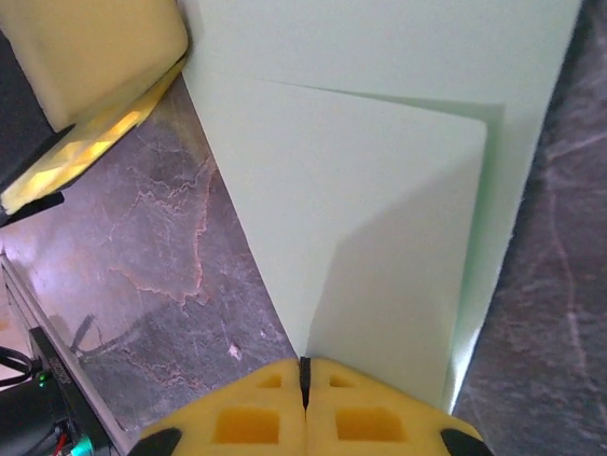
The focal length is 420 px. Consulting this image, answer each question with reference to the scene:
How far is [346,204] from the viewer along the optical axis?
76 millimetres

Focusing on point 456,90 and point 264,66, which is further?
point 264,66

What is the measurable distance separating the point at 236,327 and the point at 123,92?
2.64 inches

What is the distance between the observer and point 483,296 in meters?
0.061

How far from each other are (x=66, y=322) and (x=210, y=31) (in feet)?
0.956

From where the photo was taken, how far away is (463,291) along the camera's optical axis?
0.205 ft

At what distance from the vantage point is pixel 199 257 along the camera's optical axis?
12.7cm

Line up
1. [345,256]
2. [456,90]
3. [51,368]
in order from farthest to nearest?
[51,368] → [345,256] → [456,90]

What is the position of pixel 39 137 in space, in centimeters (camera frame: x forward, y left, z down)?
(8.7, 5.5, -1.9)

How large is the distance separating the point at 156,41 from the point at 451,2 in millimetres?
71

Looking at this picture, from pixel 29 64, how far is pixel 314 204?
0.063 m

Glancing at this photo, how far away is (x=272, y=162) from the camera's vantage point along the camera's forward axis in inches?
3.54

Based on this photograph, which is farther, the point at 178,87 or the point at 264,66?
the point at 178,87

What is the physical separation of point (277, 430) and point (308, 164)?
48 mm

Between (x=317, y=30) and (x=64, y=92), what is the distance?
0.054 meters

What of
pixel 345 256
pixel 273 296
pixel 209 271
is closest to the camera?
pixel 345 256

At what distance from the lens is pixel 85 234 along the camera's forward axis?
8.69 inches

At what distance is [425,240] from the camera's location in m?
0.065

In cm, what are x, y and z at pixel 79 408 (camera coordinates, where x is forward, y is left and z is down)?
(31.6, 16.8, 13.5)

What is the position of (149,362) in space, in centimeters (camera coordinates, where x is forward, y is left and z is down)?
(18.4, 6.7, 5.9)

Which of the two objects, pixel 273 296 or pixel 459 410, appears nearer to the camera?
pixel 459 410

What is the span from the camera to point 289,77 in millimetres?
80

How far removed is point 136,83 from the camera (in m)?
0.097
